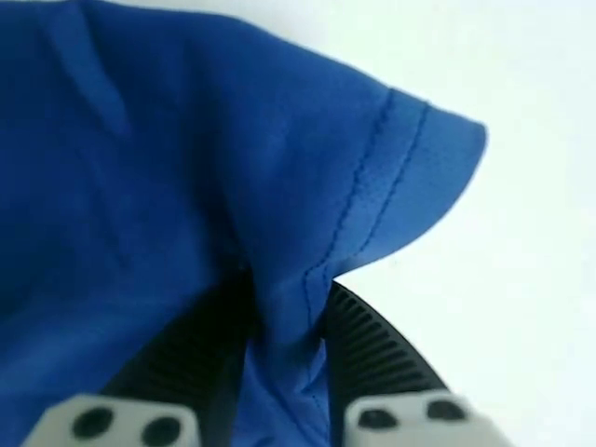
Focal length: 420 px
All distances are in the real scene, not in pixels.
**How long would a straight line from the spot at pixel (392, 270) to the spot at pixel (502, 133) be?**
6.4 centimetres

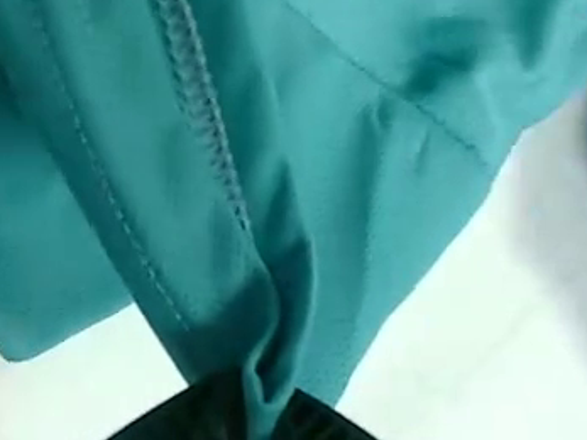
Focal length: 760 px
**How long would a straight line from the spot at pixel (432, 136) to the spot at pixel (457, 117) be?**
0.7 centimetres

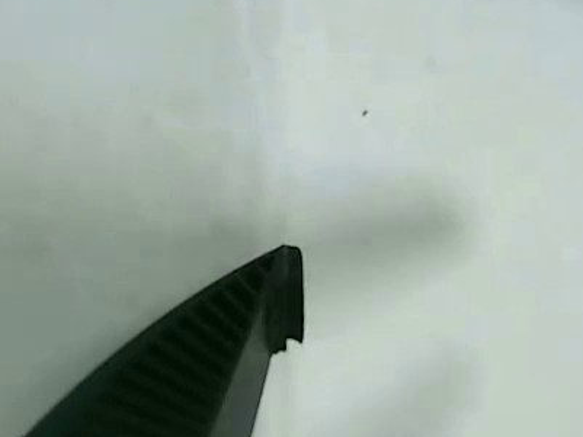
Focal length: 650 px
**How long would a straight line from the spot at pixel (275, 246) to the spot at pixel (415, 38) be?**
5.2 centimetres

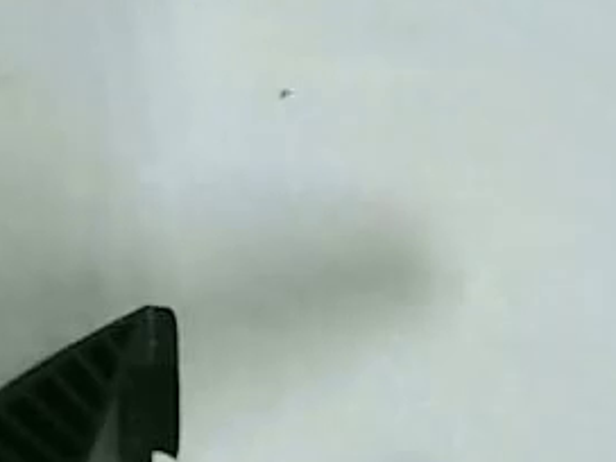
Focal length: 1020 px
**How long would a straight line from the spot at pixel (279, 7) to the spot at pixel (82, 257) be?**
4.1 centimetres

